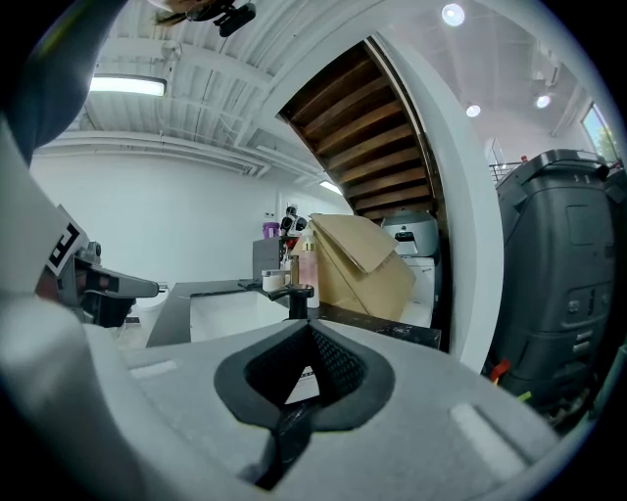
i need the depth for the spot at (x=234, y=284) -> The distance from the camera to the spot at (x=234, y=284) is 75.6 centimeters.
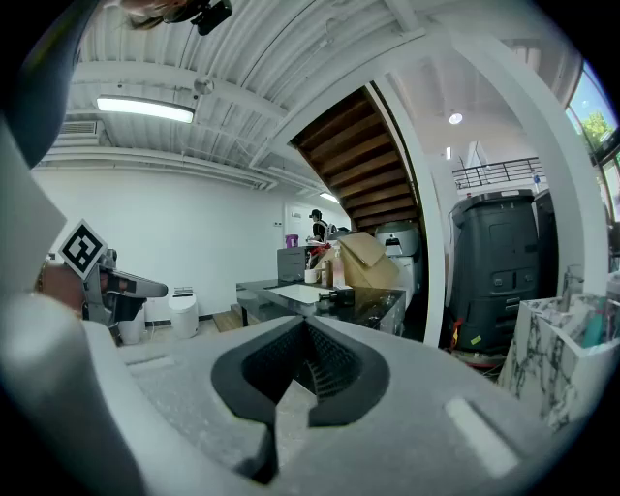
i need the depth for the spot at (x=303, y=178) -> The distance from the camera to the spot at (x=303, y=178) is 277.1 centimeters.
